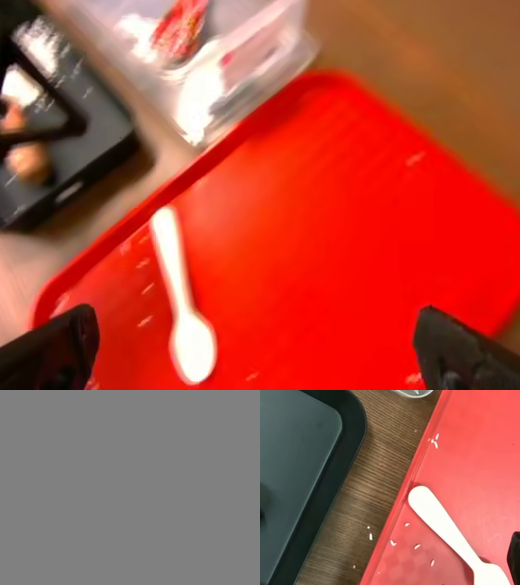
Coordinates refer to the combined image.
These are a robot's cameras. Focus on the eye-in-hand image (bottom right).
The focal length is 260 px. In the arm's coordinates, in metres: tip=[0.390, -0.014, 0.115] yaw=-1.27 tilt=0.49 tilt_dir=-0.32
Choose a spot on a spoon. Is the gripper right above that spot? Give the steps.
Spoon: at (447, 533)
Spot straight below the gripper: (342, 494)
Gap right in the picture ≈ 0.105 m
Gap up in the picture ≈ -0.051 m
Picture right, in the arm's axes = (cos(yaw), sin(yaw)) = (cos(-1.27), sin(-1.27)) = (0.296, -0.955)
Picture up, in the arm's axes = (-sin(yaw), cos(yaw)) = (0.955, 0.296)
Move = gap right · picture right + gap up · picture up = 0.105 · (0.296, -0.955) + (-0.051) · (0.955, 0.296) = (-0.018, -0.115) m
Goal = tip + move = (0.390, -0.014) + (-0.018, -0.115) = (0.372, -0.129) m
Length of the move = √((-0.018)² + (-0.115)²) = 0.116 m
Lined up (within 0.02 m)? 0.116 ≥ 0.02, so no
